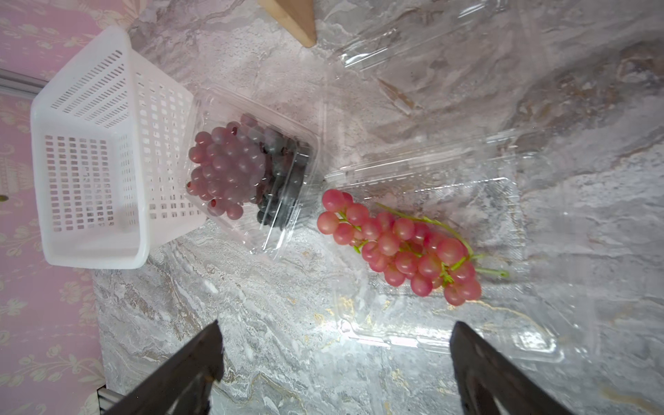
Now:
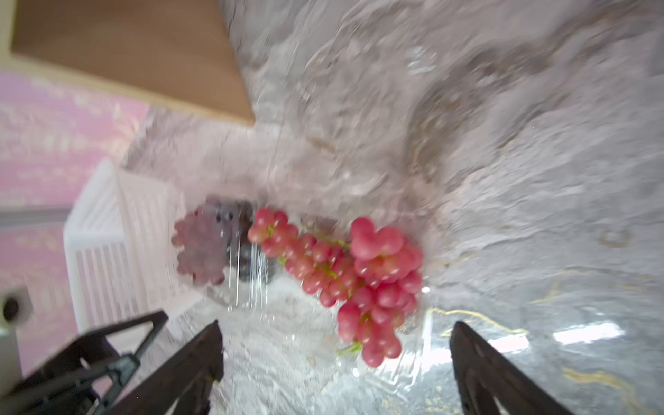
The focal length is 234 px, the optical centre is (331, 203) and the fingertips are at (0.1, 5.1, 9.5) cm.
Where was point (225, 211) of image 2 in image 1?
[268, 140]
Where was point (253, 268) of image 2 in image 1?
[281, 215]
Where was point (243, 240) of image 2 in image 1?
[283, 182]
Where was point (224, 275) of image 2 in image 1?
[243, 210]
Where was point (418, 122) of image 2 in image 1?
[531, 102]
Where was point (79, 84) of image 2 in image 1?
out of view
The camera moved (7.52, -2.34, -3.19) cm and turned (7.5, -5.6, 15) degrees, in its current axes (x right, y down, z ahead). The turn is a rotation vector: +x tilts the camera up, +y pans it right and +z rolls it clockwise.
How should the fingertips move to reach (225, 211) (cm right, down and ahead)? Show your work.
Same point in image 1: (268, 140)
Lens distortion: small
Corrected for the turn = (268, 140) rotated by (-7.5, 5.6, -15) degrees = (283, 187)
Shift in x = 283 - 225 = 58 px
Pixels from centre = 283 - 331 = -48 px
Depth = (focal length * move right - pixels from centre * move ahead) / shift = (234 * 7.52 - (-48) * (-3.19)) / 58 = (1759.68 - 153.12) / 58 = 1606.56 / 58 = 27.7 cm
Right of the camera ≈ -12.7 cm
Down from the camera ≈ 0.8 cm
From the fingertips = (right, down, depth) - fingertips = (-12.7, 0.8, 27.7) - (0.1, 5.1, 9.5) = (-12.8, -4.3, 18.2) cm
Between the fingers? no
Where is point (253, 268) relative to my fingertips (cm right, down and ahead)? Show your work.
Same point in image 1: (281, 215)
Lens distortion: small
Corrected for the turn = (281, 215) rotated by (-7.5, 5.6, -15) degrees = (312, 255)
Shift in x = 312 - 253 = 59 px
Pixels from centre = 312 - 331 = -19 px
Depth = (focal length * move right - pixels from centre * move ahead) / shift = (234 * 7.52 - (-19) * (-3.19)) / 59 = (1759.68 - 60.61) / 59 = 1699.07 / 59 = 28.8 cm
Right of the camera ≈ -9.6 cm
Down from the camera ≈ 7.5 cm
From the fingertips = (right, down, depth) - fingertips = (-9.6, 7.5, 28.8) - (0.1, 5.1, 9.5) = (-9.7, 2.4, 19.3) cm
Between the fingers? no
